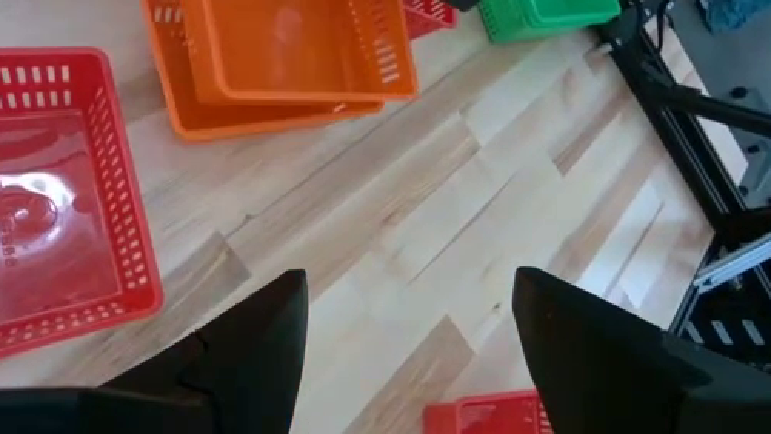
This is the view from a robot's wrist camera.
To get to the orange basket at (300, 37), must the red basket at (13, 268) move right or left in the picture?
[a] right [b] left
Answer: a
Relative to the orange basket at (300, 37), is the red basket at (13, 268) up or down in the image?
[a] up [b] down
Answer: b
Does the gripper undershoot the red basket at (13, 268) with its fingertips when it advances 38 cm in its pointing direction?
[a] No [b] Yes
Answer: a
